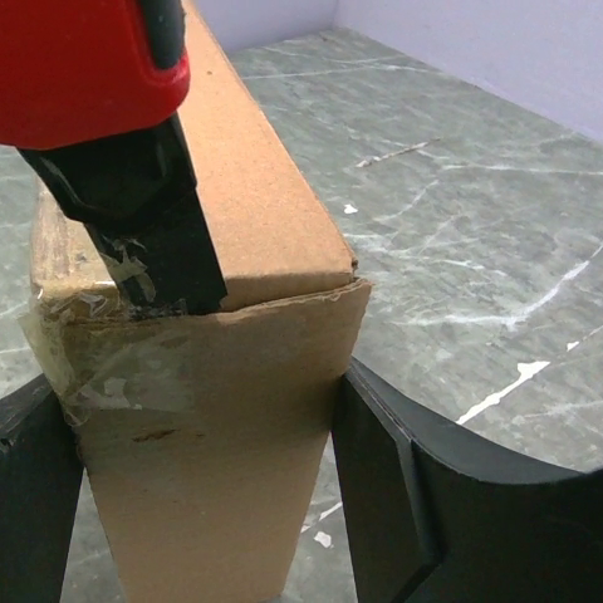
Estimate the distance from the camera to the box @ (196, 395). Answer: I'd estimate 10.8 centimeters.
